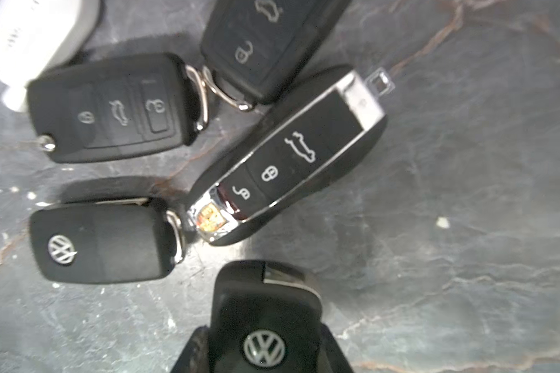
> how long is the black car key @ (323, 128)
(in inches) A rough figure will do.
3 in end to end.
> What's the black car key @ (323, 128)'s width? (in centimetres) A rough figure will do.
Best guess: 3 cm.
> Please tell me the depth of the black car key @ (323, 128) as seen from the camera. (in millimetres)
The black car key @ (323, 128) sits about 86 mm away.
